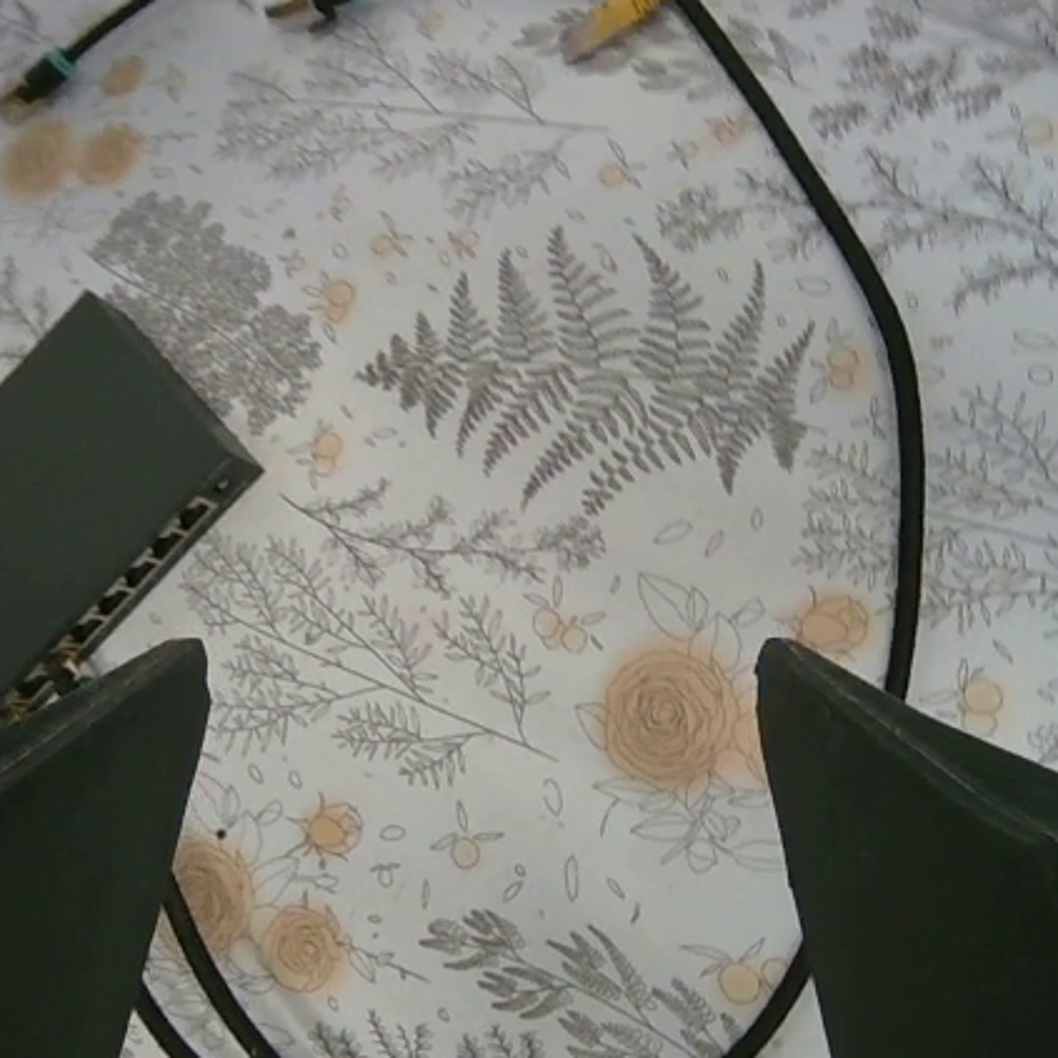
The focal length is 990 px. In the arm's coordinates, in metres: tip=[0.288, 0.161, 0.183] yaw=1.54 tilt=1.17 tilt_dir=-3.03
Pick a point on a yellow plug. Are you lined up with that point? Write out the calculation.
Yellow plug: at (634, 1)
Spot straight below the gripper: (648, 741)
Error right in the picture ≈ 0.008 m
Error up in the picture ≈ 0.261 m
Picture right, in the arm's axes = (cos(yaw), sin(yaw)) = (cos(1.54), sin(1.54)) = (0.031, 1.000)
Picture up, in the arm's axes = (-sin(yaw), cos(yaw)) = (-1.000, 0.031)
Move = error right × picture right + error up × picture up = 0.008 × (0.031, 1.000) + 0.261 × (-1.000, 0.031) = (-0.261, 0.016) m
New position = tip + move = (0.288, 0.161) + (-0.261, 0.016) = (0.027, 0.177) m
Distance to move = √((-0.261)² + 0.016²) = 0.261 m
Lined up (within 0.02 m)? 0.261 ≥ 0.02, so no
